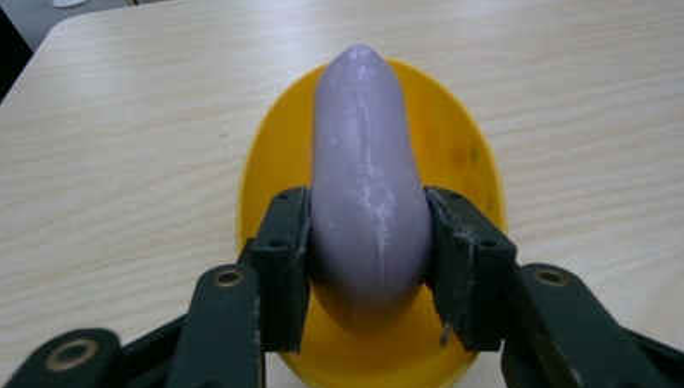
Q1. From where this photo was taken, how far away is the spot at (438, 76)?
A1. 23.9 cm

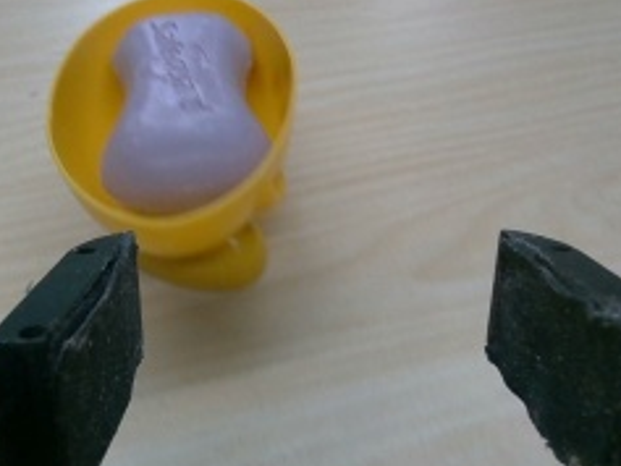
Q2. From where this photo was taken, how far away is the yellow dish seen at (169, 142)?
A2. 15.5 cm

